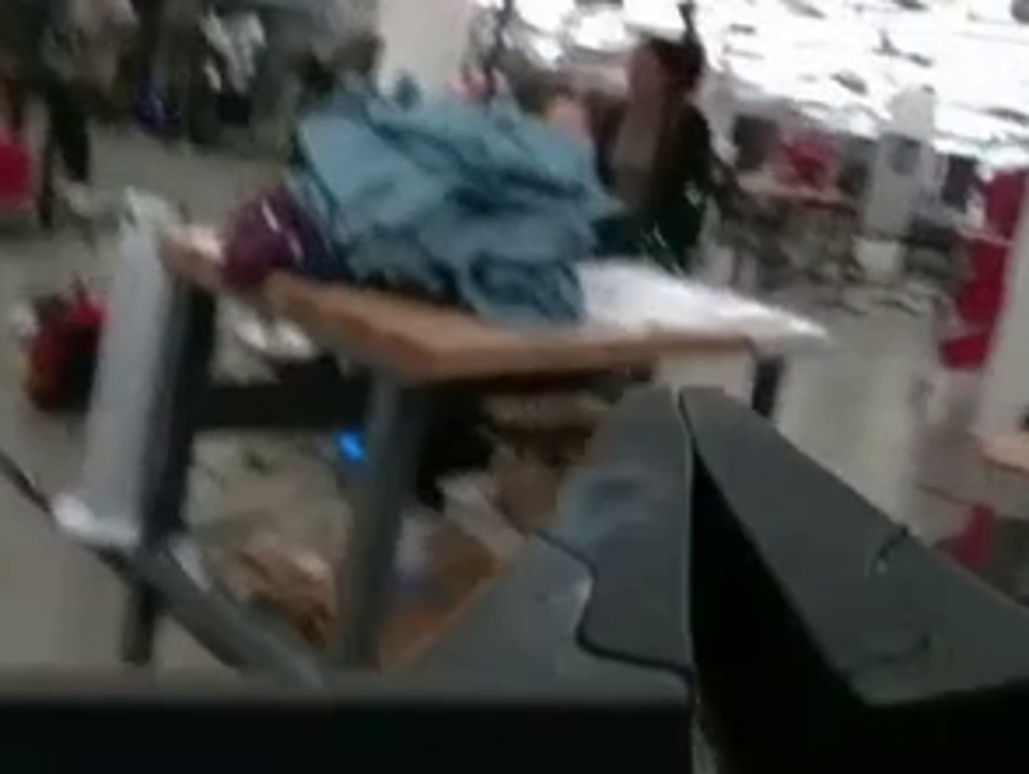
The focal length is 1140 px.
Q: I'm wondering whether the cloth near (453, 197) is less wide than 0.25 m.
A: Nope.
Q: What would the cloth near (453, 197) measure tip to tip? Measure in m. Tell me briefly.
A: The estimate for the length of the cloth near (453, 197) is 0.54 m.
